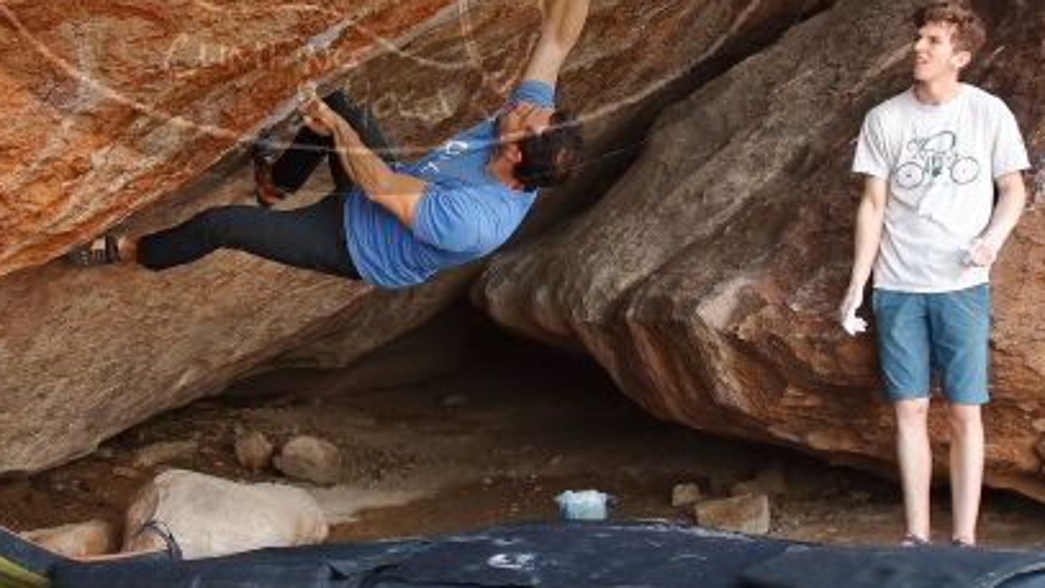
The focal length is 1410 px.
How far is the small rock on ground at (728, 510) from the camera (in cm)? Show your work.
Edge pixels: (693, 512), (772, 512)
Real span ≈ 24.1 cm
Span in the image = 772 - 693 = 79 px
Depth = focal length · real span / span in the image = 1410 · 24.1 / 79 = 430.1 cm
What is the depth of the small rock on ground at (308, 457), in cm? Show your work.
Edge pixels: (272, 460), (344, 461)
Real span ≈ 26.4 cm
Span in the image = √((344 - 272)² + (461 - 460)²) = 72 px
Depth = focal length · real span / span in the image = 1410 · 26.4 / 72 = 517.0 cm
